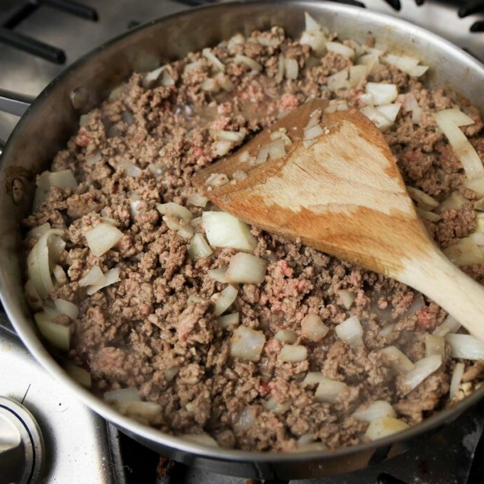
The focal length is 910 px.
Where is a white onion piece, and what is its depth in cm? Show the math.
Pixel: (460, 143)
Edges: (443, 110), (479, 177)
Size in the image = √((479 - 443)² + (177 - 110)²) = 76 px
Real size ≈ 3.9 cm
Depth = focal length · real size / size in the image = 910 · 3.9 / 76 = 46.7 cm
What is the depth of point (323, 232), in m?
0.412
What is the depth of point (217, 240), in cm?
43.6
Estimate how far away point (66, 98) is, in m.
0.463
